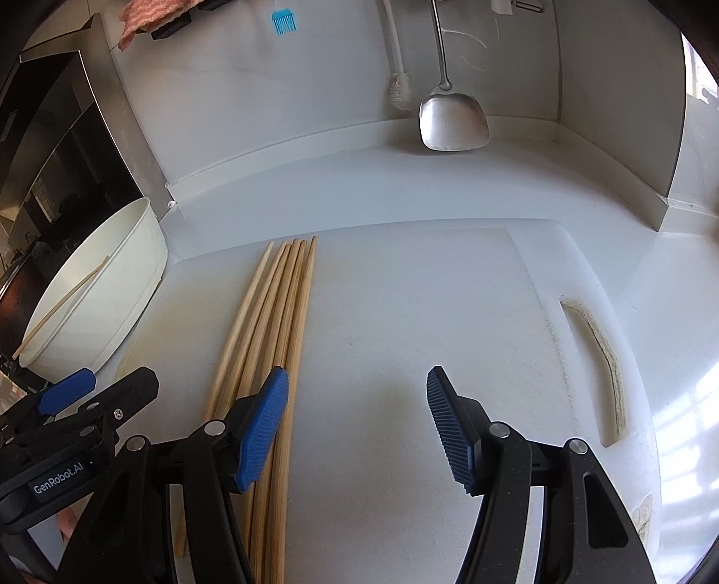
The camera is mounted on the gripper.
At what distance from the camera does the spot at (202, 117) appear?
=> The estimated depth of the spot at (202, 117) from the camera is 369 mm.
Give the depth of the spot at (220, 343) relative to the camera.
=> The estimated depth of the spot at (220, 343) from the camera is 178 mm.
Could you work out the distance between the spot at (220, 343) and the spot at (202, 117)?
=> Measured point to point, the spot at (220, 343) and the spot at (202, 117) are 428 mm apart.
